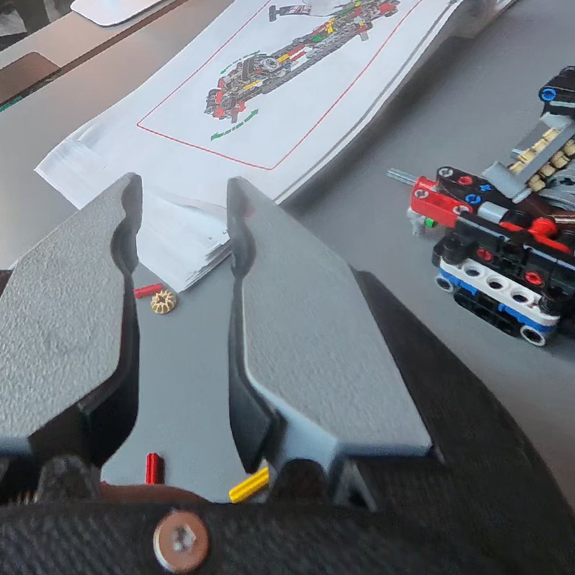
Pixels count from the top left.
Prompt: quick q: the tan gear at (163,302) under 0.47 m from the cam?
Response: Yes

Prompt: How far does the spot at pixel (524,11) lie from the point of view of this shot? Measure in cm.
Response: 31.3 cm

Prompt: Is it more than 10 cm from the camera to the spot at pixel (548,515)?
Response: No

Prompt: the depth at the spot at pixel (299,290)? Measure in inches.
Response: 3.6 in

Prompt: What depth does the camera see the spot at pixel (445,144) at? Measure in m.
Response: 0.253 m

